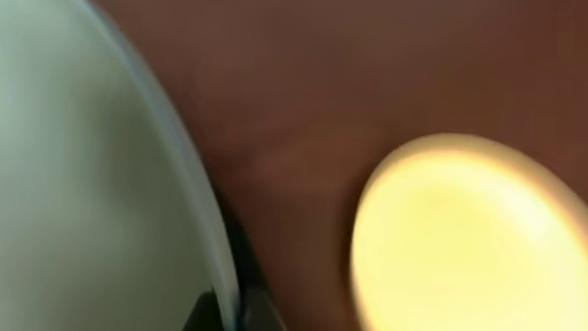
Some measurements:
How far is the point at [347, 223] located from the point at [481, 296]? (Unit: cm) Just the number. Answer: 9
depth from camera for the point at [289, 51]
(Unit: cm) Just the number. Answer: 39
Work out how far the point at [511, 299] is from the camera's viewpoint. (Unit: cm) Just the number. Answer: 35
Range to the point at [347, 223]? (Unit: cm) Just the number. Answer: 34
